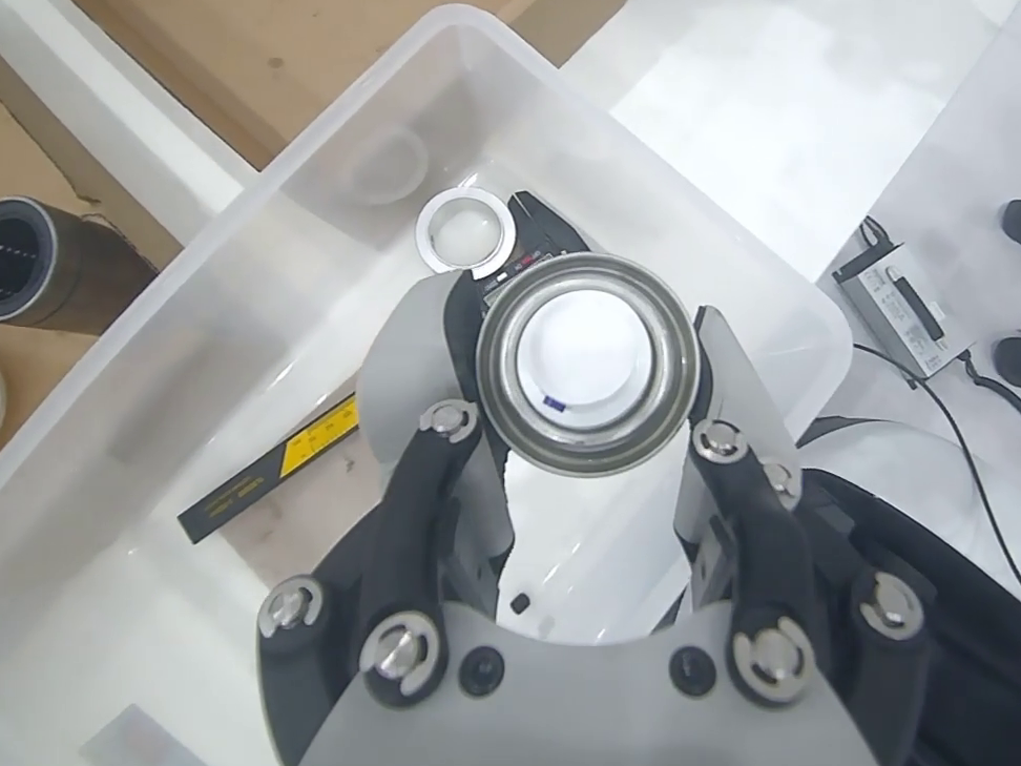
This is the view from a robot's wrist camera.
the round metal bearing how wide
0.050 metres.
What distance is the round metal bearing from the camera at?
0.108 metres.
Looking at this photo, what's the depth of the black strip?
0.235 metres.
